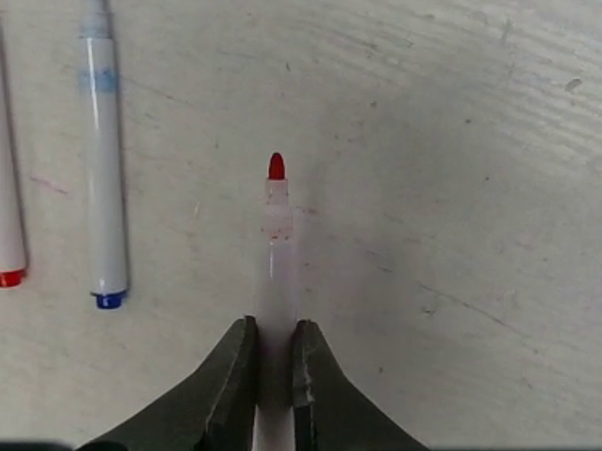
Pixel <277, 326> is how far from the camera?
1: 268 mm
2: 143 mm
3: 501 mm
4: 77 mm
2
I want to know how far pixel <503, 363> is from the camera.
1: 160 mm
2: 313 mm
1
Given 120 mm, is pixel <268, 190> nearer the camera than that?
1: Yes
2: No
2
How far does pixel <594, 179> lie from the point of view of this shot?
1: 293 mm
2: 148 mm
2
Looking from the camera, how much further away is pixel <139, 372> than pixel <465, 290>?
1: 35 mm
2: 24 mm
2
Based on this photo, what's the distance between pixel <465, 290> and pixel <277, 326>?
1: 50 mm
2: 106 mm
1
